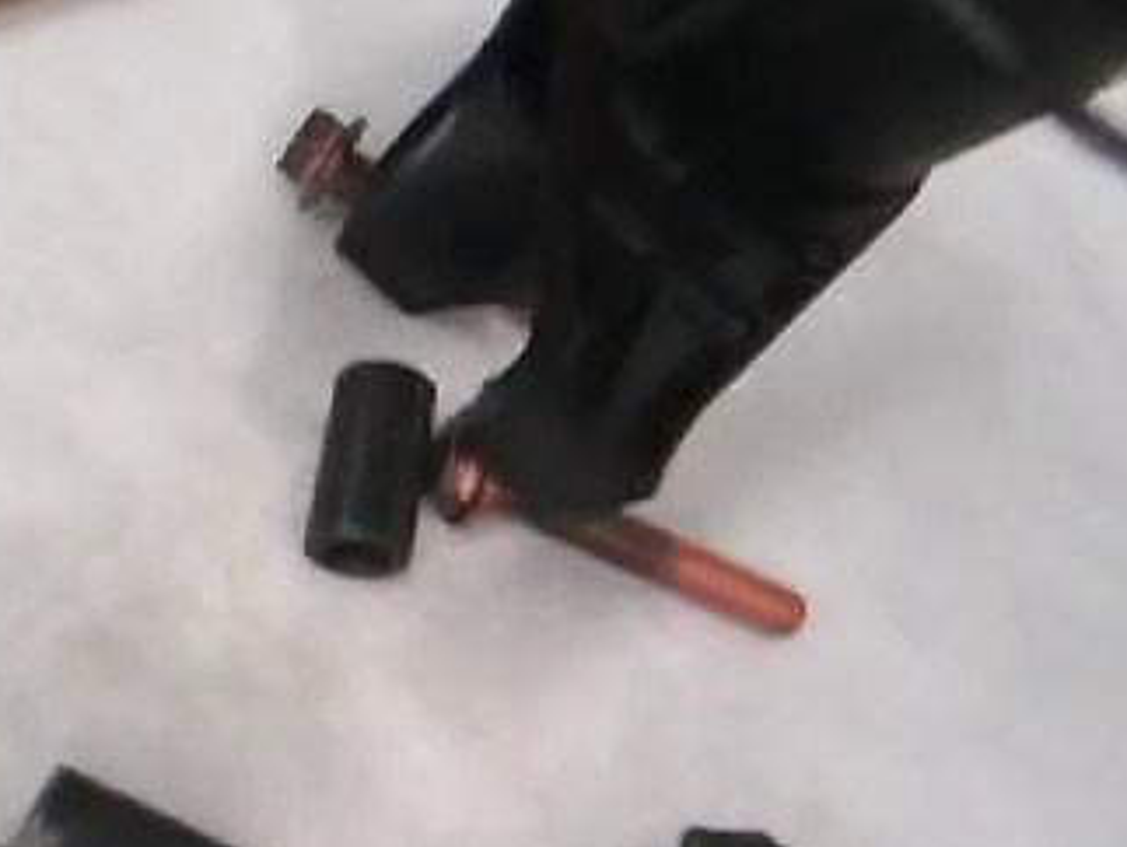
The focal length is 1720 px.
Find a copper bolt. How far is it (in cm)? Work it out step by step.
Pixel: (635, 547)
Endpoints: (438, 480), (806, 615)
Size in the image = sqrt((806 - 438)^2 + (615 - 480)^2) = 392 px
Physical size ≈ 7.3 cm
Depth = focal length * physical size / size in the image = 1720 * 7.3 / 392 = 32.0 cm
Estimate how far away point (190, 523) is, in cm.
28.7
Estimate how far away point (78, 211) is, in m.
0.30
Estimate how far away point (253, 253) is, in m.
0.31
